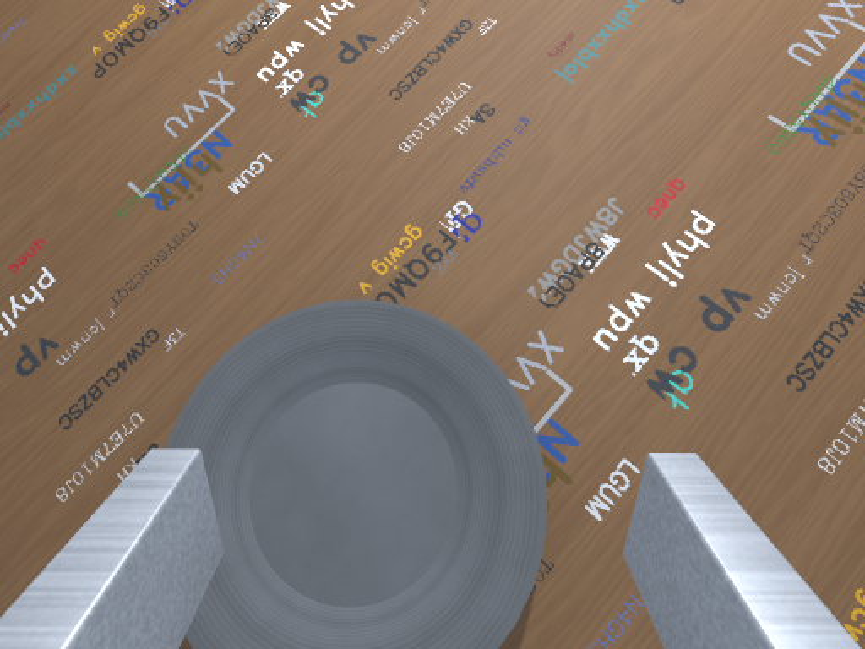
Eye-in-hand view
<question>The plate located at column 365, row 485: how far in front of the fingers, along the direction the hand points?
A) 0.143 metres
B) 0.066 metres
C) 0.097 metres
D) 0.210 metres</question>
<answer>C</answer>
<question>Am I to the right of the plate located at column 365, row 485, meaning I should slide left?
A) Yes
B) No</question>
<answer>A</answer>
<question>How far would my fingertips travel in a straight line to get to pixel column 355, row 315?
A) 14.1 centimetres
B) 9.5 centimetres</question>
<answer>A</answer>
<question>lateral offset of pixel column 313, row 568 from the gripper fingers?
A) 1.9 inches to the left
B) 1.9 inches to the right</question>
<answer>A</answer>
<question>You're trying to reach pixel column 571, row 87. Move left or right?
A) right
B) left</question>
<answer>A</answer>
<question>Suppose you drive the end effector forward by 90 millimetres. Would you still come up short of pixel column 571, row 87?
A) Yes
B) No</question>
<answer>A</answer>
